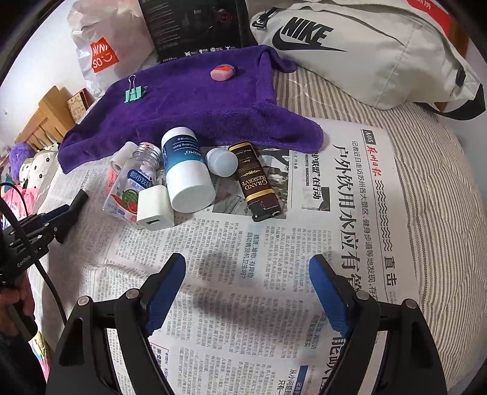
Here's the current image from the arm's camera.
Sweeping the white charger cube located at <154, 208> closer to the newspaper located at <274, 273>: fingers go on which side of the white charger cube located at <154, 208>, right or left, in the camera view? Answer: left
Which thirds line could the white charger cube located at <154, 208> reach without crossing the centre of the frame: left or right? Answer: left
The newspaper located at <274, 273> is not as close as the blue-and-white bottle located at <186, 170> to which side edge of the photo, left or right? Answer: left
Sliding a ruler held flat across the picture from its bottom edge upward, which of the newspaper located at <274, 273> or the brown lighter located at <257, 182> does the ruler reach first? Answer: the newspaper
